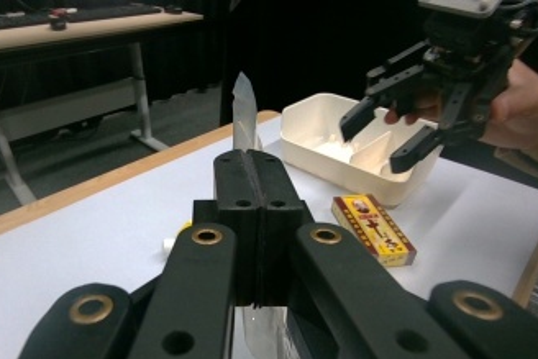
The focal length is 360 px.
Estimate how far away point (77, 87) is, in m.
2.12
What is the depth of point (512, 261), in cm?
43.8
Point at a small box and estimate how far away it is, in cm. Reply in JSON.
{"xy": [363, 217], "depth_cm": 47.2}
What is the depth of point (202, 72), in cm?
282.1
